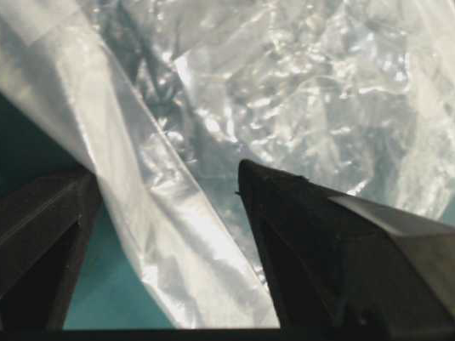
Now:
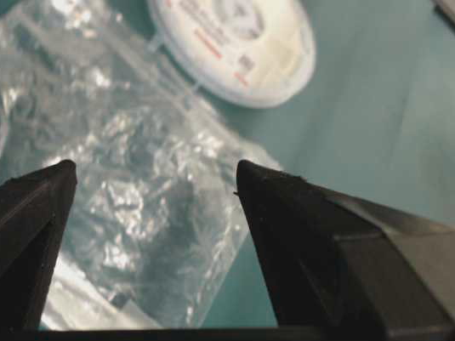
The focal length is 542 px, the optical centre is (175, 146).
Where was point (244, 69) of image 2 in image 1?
out of view
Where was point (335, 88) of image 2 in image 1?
out of view
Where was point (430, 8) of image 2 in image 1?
out of view
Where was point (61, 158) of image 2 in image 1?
[234, 15]
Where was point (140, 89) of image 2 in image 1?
out of view
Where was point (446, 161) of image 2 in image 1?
out of view
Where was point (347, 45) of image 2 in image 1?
out of view
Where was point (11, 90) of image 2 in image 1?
out of view
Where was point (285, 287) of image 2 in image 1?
on the gripper
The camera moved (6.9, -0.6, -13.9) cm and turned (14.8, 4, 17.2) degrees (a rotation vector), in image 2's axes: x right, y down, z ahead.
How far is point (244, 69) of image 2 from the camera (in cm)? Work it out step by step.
In image 1: out of view, so can't triangulate
Depth ~ 44.1 cm
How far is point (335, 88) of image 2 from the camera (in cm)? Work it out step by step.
In image 1: out of view, so can't triangulate
Depth ~ 50.7 cm
